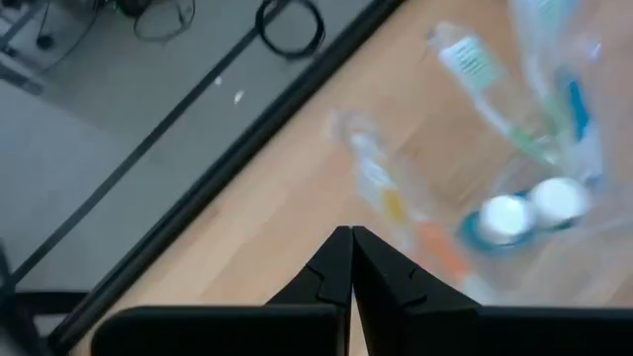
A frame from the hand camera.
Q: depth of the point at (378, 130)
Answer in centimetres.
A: 31.0 centimetres.
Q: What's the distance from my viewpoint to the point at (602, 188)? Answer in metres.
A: Around 0.238 metres.
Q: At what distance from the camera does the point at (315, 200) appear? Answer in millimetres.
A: Around 307 millimetres.
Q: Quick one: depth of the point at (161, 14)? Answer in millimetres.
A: I'd estimate 1897 millimetres.
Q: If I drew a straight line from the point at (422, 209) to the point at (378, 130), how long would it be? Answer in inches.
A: Estimated: 3.4 inches.
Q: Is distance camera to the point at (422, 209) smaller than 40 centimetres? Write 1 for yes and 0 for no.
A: 1
